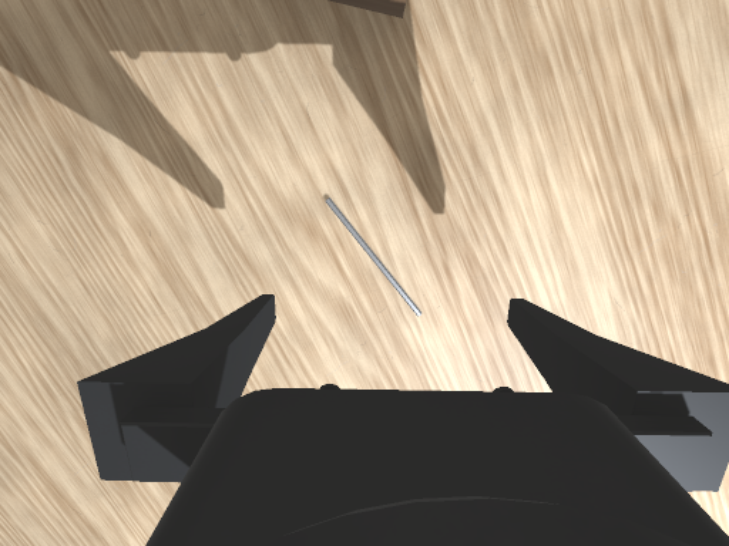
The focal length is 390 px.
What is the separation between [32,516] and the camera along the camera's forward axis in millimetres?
248

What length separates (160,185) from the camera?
19.1cm

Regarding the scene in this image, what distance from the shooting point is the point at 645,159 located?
7.20 inches

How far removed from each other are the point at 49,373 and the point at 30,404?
26 mm

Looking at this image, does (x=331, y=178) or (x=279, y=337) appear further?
(x=279, y=337)

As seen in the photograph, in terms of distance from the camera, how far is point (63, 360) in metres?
0.218

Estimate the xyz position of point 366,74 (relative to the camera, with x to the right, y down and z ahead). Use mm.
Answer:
(1, -90, 176)

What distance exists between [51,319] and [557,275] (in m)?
0.272

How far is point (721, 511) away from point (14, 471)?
0.435 m

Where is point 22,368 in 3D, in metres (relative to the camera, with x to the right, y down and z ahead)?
(-0.195, 0.055, 0.220)

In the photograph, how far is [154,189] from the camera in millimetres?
192

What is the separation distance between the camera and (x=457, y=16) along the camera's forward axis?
6.65 inches

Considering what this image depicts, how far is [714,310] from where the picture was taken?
20.2 cm

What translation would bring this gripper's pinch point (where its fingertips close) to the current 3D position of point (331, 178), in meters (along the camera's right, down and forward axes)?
(-0.027, -0.061, 0.033)

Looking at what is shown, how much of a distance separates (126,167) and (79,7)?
0.226 feet

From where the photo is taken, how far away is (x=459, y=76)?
17.5 centimetres

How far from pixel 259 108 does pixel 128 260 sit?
104mm

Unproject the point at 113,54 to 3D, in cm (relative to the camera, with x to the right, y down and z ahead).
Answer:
(-11.4, -10.0, 17.6)

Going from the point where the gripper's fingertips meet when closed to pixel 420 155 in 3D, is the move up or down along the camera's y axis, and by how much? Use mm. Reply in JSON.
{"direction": "up", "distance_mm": 71}

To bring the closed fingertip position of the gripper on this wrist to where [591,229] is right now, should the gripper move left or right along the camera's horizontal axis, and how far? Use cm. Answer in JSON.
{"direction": "right", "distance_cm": 10.2}

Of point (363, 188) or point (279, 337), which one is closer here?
point (363, 188)

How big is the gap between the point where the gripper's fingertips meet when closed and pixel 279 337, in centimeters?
8.3

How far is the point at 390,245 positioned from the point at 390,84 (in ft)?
0.246

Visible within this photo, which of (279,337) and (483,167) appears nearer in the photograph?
(483,167)

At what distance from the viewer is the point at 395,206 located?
0.628ft
